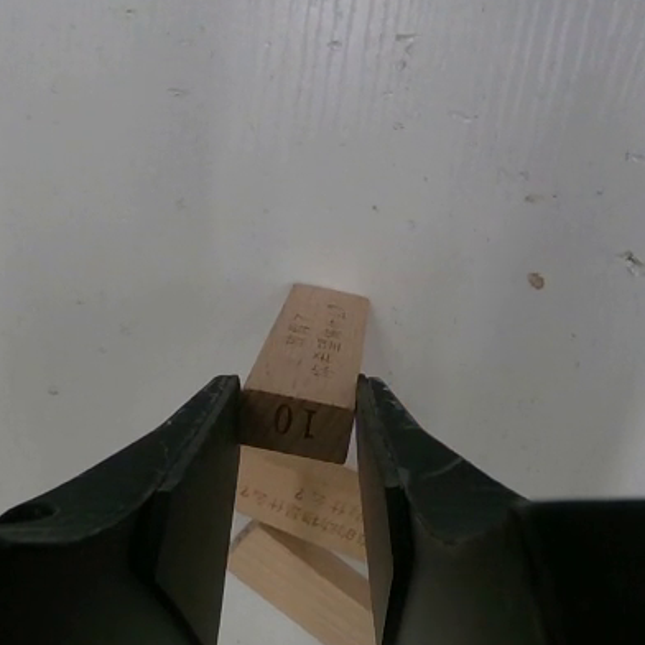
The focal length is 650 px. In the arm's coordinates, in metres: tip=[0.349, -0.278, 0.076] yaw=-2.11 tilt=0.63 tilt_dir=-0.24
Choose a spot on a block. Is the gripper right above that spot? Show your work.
Block: at (300, 392)
Spot straight below the gripper: (295, 390)
Gap right in the picture ≈ 0.003 m
Gap up in the picture ≈ 0.003 m
Picture right, in the arm's axes = (cos(yaw), sin(yaw)) = (cos(-2.11), sin(-2.11)) = (-0.513, -0.858)
Picture up, in the arm's axes = (-sin(yaw), cos(yaw)) = (0.858, -0.513)
Move = gap right × picture right + gap up × picture up = 0.003 × (-0.513, -0.858) + 0.003 × (0.858, -0.513) = (0.001, -0.004) m
Goal = tip + move = (0.349, -0.278) + (0.001, -0.004) = (0.350, -0.282) m
Distance to move = √(0.001² + (-0.004)²) = 0.004 m
Lined up (within 0.02 m)? 0.004 < 0.02, so yes
